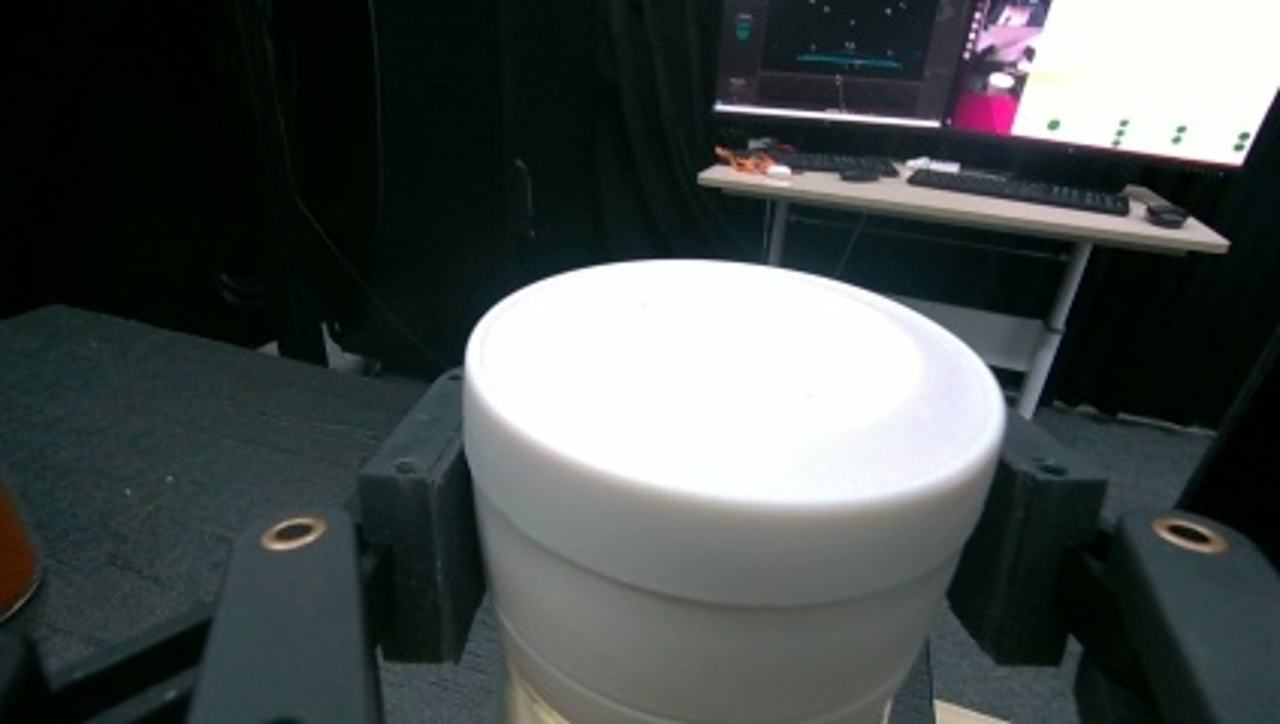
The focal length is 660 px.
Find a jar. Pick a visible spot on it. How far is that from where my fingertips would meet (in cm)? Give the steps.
Where the fingertips would meet: at (690, 399), depth: about 11.2 cm
Jar: at (732, 487), depth: about 5.8 cm
Forward = object depth - fingertip depth = 5.8 - 11.2 = -5.4 cm
Right of the fingertips: about -0.1 cm
Down from the fingertips: about 0.4 cm
Distance = sqrt(forward^2 + right^2 + down^2) = sqrt((-5.4)^2 + (-0.1)^2 + 0.4^2) = 5.4 cm
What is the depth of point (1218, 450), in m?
1.004
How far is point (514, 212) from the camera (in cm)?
157.1
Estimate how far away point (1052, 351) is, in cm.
159.5
